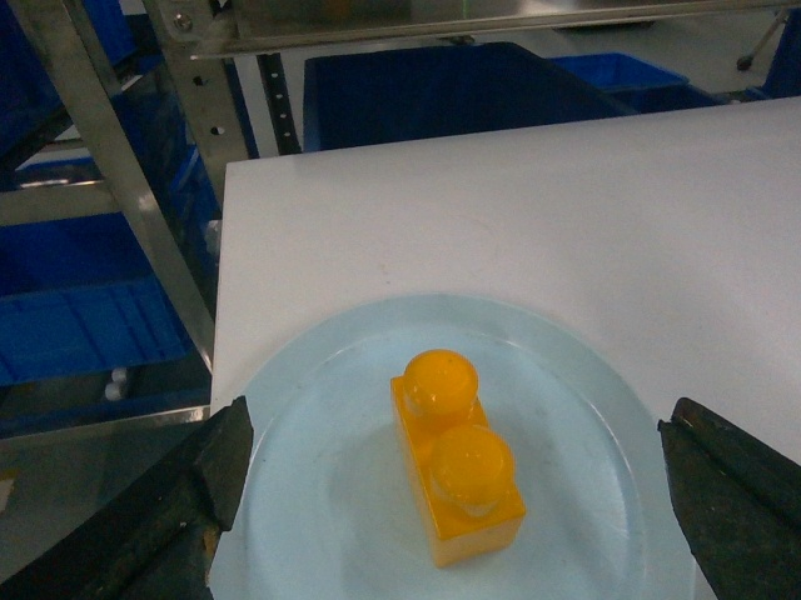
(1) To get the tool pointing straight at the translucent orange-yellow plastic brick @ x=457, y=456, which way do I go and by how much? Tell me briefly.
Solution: 0.2 inches right and 1.7 inches down, then it's aligned.
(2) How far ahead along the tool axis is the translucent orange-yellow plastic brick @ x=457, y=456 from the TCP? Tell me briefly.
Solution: Looks like 1.3 inches.
